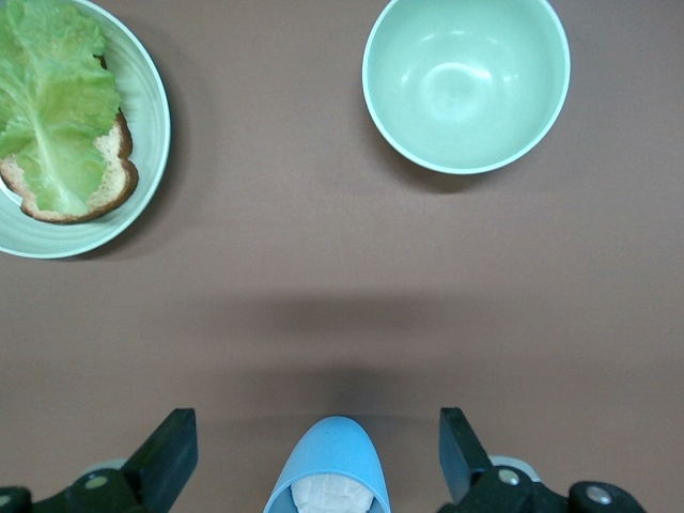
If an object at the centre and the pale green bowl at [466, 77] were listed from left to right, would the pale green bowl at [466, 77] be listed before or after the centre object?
after
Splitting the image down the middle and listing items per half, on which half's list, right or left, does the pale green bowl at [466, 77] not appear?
left
